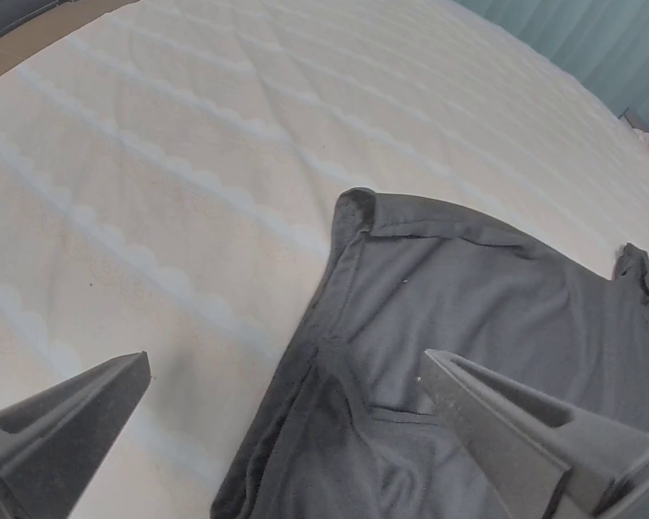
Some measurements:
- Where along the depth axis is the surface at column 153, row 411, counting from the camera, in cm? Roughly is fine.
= 14
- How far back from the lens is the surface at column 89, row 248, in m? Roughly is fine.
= 0.16
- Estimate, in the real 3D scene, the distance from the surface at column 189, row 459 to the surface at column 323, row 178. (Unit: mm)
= 215
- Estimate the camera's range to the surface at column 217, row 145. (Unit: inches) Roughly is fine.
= 9
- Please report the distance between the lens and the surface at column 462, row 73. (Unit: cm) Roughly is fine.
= 44
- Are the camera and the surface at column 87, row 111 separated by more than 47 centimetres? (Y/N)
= N.
